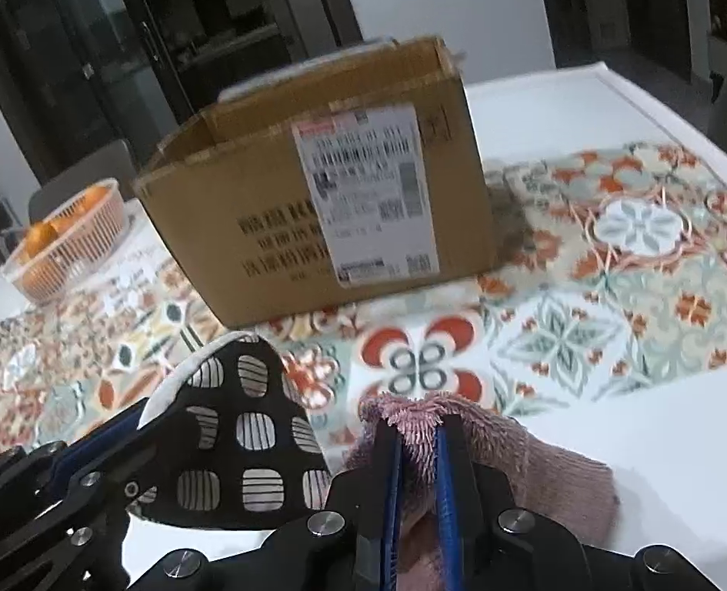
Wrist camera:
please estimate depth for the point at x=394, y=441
~10.8 cm
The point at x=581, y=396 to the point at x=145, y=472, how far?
~21.4 cm
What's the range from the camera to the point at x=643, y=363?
~23.3 cm
